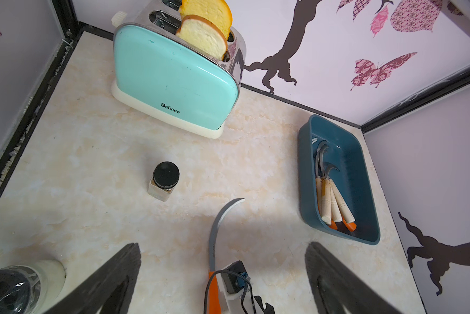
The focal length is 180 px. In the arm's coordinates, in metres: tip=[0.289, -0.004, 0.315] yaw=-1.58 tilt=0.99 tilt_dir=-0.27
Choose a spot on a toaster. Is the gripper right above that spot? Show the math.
Toaster: at (182, 85)
Going straight down, the gripper lands at: (163, 250)
Offset right in the picture ≈ -0.015 m (measured in the arm's xy plane; from this camera angle, the point appears right of the landing spot)
Offset up in the picture ≈ 0.261 m
Picture right, in the arm's axes = (cos(yaw), sin(yaw)) = (cos(-1.58), sin(-1.58)) = (-0.009, -1.000)
Picture up, in the arm's axes = (-sin(yaw), cos(yaw)) = (1.000, -0.009)
Move = offset right * picture right + offset up * picture up = -0.015 * (-0.009, -1.000) + 0.261 * (1.000, -0.009) = (0.261, 0.013) m
New position = tip + move = (0.289, -0.004) + (0.261, 0.013) = (0.550, 0.009) m
Length of the move = sqrt(0.261^2 + 0.013^2) = 0.261 m
Lined up (within 0.02 m)? 0.261 >= 0.02, so no
